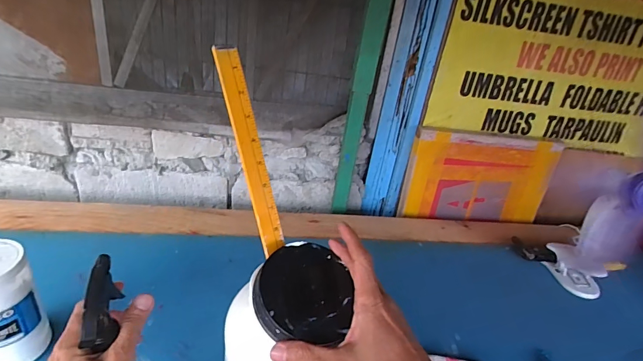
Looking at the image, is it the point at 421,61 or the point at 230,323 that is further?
the point at 421,61

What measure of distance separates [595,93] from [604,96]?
3.3cm

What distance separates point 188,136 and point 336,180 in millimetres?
432

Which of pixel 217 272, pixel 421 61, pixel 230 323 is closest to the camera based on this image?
pixel 230 323

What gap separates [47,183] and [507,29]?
126.8 centimetres

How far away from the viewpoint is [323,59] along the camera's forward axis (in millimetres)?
1012

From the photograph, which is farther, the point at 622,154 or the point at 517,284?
the point at 622,154

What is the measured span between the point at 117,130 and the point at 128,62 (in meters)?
0.189

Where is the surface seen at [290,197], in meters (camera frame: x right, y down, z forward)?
(-0.094, 0.052, 1.120)

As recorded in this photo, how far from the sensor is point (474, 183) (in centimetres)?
108.5

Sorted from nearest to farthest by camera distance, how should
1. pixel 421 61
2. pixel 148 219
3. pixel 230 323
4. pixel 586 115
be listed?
pixel 230 323 → pixel 148 219 → pixel 421 61 → pixel 586 115

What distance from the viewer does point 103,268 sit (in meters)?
0.377

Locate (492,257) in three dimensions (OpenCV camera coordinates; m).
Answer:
(0.425, 0.191, 0.922)

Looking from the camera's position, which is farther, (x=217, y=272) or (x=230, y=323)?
(x=217, y=272)

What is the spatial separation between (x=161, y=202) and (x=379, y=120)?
0.667m

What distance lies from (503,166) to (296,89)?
632mm

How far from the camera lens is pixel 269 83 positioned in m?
1.020

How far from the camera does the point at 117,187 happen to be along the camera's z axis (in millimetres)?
1027

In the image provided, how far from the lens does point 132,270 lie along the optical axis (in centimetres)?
70.7

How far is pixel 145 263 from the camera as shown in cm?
72.9

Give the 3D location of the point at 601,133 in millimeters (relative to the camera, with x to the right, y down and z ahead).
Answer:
(836, -140, 1106)

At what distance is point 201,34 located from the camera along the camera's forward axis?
959mm

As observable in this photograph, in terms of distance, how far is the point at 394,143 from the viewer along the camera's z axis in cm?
109.1
